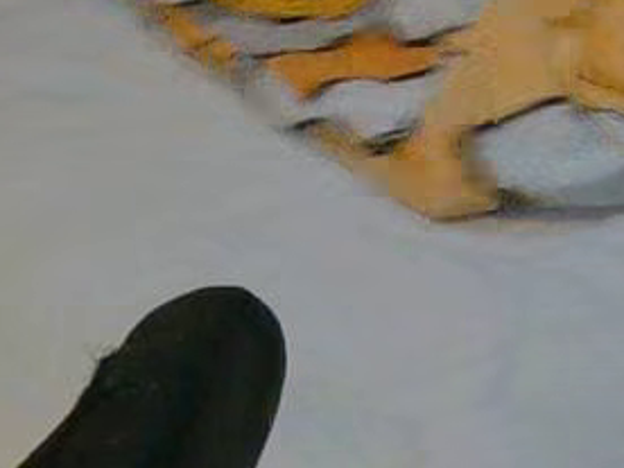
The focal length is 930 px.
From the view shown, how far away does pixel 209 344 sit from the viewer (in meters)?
0.088

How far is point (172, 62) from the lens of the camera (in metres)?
0.606

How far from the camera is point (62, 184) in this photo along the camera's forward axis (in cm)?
51.0

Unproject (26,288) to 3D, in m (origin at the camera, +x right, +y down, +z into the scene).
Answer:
(-0.130, 0.026, 0.443)

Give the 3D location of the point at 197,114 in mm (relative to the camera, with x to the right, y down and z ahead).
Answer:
(-65, -68, 551)

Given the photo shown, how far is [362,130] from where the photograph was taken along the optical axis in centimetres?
50.8

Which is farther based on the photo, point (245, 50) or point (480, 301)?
point (245, 50)

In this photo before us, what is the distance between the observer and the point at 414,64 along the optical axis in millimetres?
548

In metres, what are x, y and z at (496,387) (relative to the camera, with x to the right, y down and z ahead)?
(0.074, 0.062, 0.365)

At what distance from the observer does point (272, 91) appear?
558mm

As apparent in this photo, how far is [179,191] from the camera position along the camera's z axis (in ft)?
1.613

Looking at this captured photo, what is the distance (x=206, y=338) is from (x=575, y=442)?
0.288 metres

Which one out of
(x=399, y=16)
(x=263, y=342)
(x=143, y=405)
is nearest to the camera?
(x=143, y=405)

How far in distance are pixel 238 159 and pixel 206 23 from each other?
16.0 centimetres

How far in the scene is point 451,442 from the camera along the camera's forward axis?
34.9 centimetres

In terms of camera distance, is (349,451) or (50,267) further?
(50,267)

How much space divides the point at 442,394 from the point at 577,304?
77 millimetres

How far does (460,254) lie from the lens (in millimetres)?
424

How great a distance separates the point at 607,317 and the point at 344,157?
173 millimetres

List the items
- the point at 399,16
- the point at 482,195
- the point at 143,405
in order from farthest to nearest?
the point at 399,16 → the point at 482,195 → the point at 143,405

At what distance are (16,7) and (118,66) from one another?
0.139 m

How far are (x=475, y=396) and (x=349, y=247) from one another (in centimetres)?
10.6
